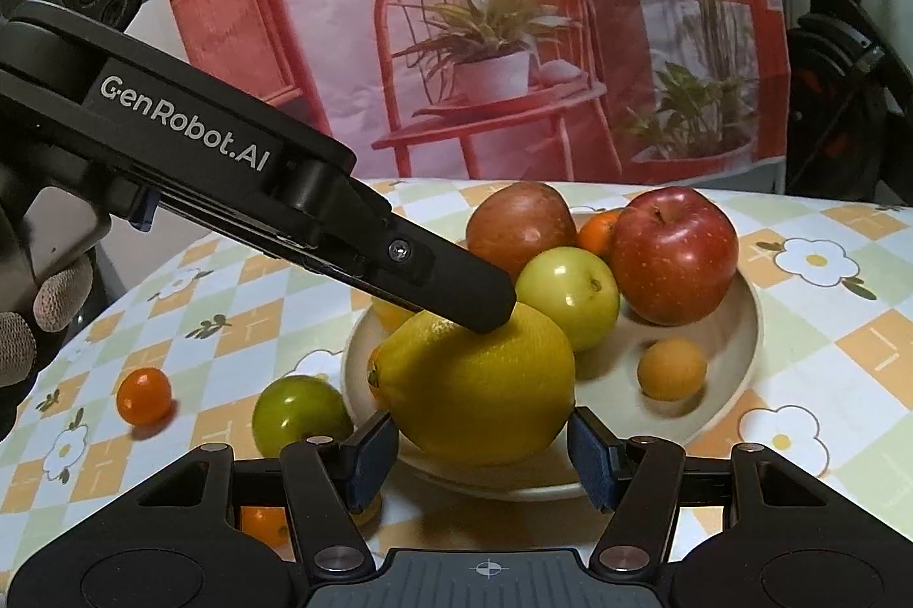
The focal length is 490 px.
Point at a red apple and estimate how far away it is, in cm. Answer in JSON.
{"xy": [675, 246], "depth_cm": 18.8}
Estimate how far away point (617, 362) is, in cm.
21.4
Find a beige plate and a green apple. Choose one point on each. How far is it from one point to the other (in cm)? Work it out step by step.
Beige plate: pixel (730, 334), depth ≈ 19.7 cm
Green apple: pixel (568, 284), depth ≈ 20.3 cm
Difference in the image plane ≈ 7.8 cm
Depth difference = 20.3 - 19.7 = 0.6 cm
Straight-line distance = √(difference in the image plane² + depth difference²) = √(7.8² + 0.6²) = 7.8 cm
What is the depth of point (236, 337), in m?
0.322
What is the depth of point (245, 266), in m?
0.427
